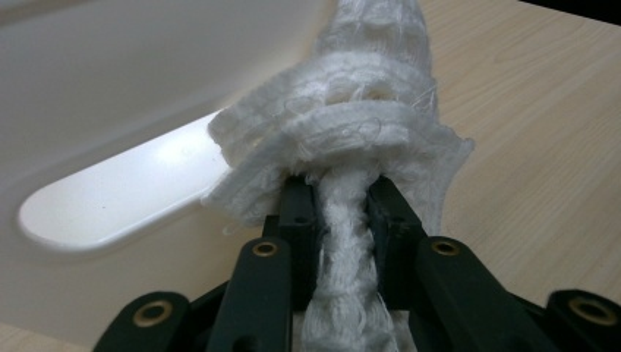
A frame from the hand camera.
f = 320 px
From the viewpoint of this photo, point (510, 74) is 0.271 meters away.
Between point (134, 216) and the cloth near (352, 138), the one more in the foreground is the cloth near (352, 138).
Of point (484, 72) and point (610, 207), the camera is closer to point (610, 207).
Point (110, 285) is at a depth of 0.178 meters.
The camera sees point (202, 176) at a depth of 0.222 meters.
Measured from the camera, point (570, 57) is 0.278 meters away.
